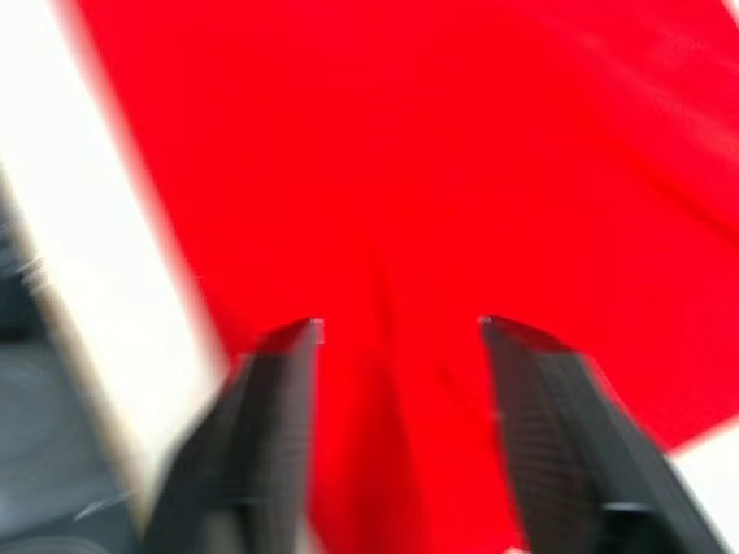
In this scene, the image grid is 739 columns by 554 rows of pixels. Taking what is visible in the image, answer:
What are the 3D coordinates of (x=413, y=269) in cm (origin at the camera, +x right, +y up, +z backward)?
(1.3, 0.2, -15.3)

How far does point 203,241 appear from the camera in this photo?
0.498 feet

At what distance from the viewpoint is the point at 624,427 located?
6.3 centimetres

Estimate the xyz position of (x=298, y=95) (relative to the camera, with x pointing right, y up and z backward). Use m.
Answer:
(-0.025, 0.063, -0.178)

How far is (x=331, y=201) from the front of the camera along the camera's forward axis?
0.16 m

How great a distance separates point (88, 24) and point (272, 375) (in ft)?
0.58

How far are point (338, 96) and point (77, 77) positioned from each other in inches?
3.52

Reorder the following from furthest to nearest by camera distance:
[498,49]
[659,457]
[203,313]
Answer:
[498,49]
[203,313]
[659,457]

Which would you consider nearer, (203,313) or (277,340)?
(277,340)

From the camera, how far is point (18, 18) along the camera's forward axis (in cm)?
18.1

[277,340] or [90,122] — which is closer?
[277,340]

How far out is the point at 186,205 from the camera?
15.6cm

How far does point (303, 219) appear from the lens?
158mm

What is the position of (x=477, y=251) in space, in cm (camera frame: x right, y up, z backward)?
(3.4, 0.8, -16.0)

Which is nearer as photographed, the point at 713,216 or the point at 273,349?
the point at 273,349

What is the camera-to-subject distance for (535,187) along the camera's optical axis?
6.87 inches

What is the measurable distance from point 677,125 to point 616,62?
3.5 centimetres

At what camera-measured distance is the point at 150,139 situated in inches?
6.51

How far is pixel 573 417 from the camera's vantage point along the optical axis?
6.3 cm

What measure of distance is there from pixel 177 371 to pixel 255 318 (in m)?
0.03

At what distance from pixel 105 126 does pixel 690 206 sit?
202mm

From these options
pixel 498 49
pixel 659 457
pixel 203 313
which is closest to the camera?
pixel 659 457

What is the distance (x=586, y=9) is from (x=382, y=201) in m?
0.14
